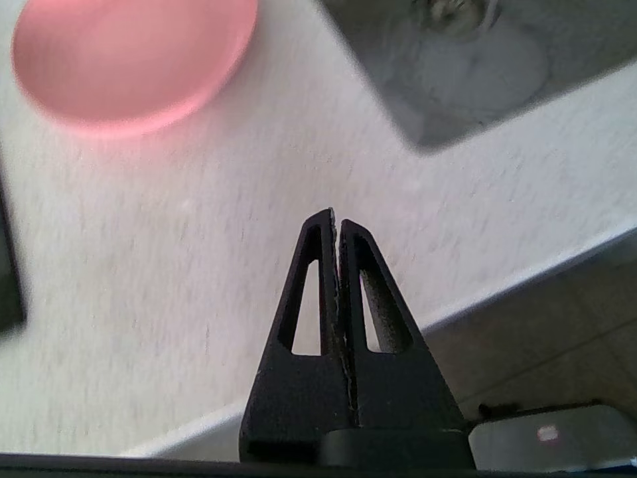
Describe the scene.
A black two-fingered gripper reaches over a pale countertop, with a round pink dish at the upper left and a grey sink at the upper right. The counter's edge runs diagonally, with a dark tiled floor beyond it. Part of a grey object with rounded corners shows at the lower right.
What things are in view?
Gripper, pink dish, sink, countertop, tiled floor, grey object
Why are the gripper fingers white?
They aren't white; they're black.
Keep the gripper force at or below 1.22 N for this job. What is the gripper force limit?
1.22 N
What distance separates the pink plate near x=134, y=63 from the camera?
Close to 34.3 cm.
